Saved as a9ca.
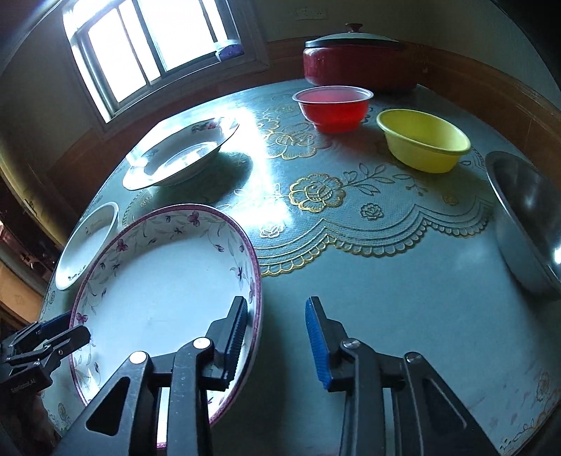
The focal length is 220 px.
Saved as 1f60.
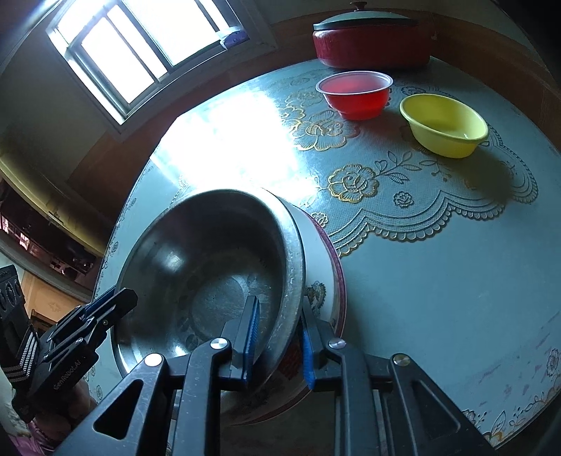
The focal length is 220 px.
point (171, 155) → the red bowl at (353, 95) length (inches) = 17.5
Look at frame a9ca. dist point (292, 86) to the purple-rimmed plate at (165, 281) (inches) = 25.0
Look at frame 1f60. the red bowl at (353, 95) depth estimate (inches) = 8.4
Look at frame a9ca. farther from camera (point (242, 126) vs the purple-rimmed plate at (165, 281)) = point (242, 126)
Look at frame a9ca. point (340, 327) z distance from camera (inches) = 3.4
